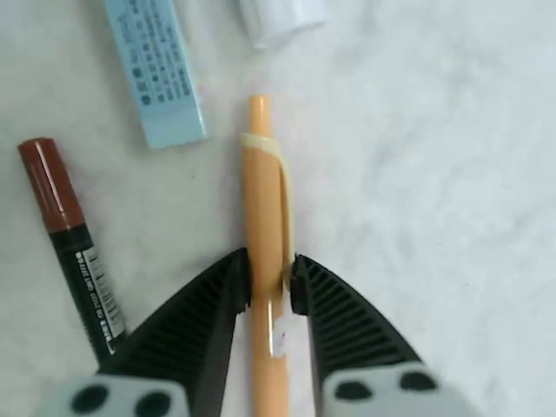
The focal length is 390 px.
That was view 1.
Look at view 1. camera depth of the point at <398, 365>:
3.3 inches
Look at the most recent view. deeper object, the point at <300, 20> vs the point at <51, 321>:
the point at <51, 321>
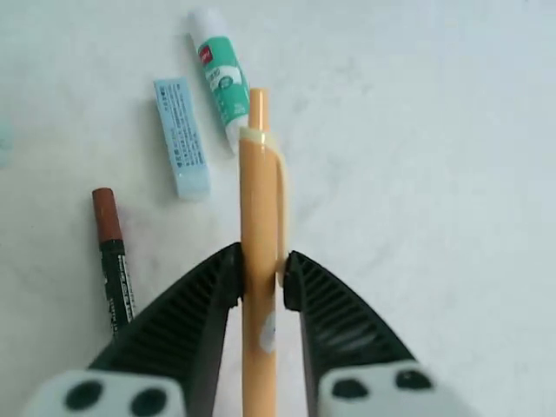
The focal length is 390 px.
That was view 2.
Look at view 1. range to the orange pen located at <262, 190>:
5.3 inches
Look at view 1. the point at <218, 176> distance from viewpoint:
5.6 inches
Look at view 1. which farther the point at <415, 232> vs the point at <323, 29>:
the point at <415, 232>
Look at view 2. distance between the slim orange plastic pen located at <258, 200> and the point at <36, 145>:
5.7 inches
